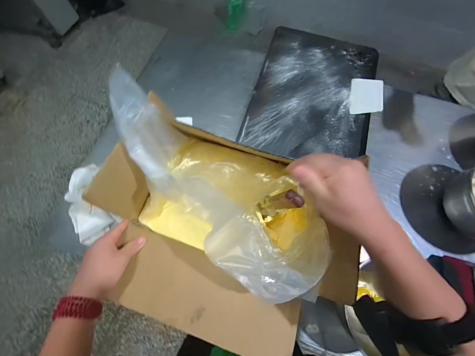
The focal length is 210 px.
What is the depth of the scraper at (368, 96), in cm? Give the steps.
Edge pixels: (364, 78), (364, 113)
Actual span ≈ 12.0 cm
Span in pixels = 113 - 78 = 35 px
Depth = focal length · actual span / span in pixels = 210 · 12.0 / 35 = 72.0 cm
